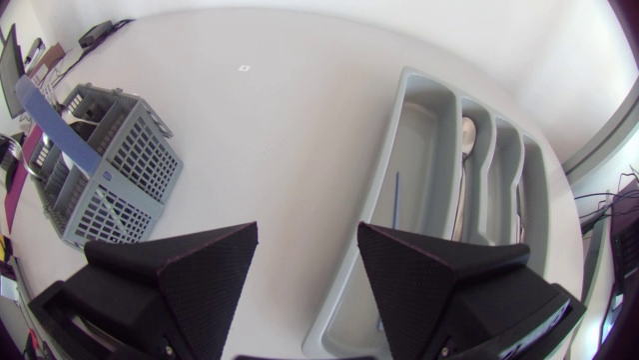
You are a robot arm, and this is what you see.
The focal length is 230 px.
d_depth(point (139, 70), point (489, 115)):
0.123 m
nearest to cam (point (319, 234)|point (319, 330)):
point (319, 330)
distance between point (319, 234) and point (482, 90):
0.453 m
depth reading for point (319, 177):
0.256 m
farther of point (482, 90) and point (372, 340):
point (482, 90)
